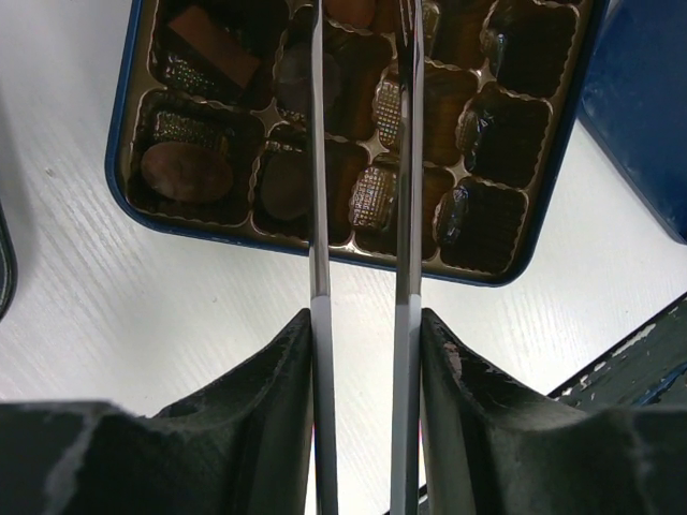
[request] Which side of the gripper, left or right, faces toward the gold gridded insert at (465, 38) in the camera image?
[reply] right
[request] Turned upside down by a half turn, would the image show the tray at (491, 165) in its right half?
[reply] no
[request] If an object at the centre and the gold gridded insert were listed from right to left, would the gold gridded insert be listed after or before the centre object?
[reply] before
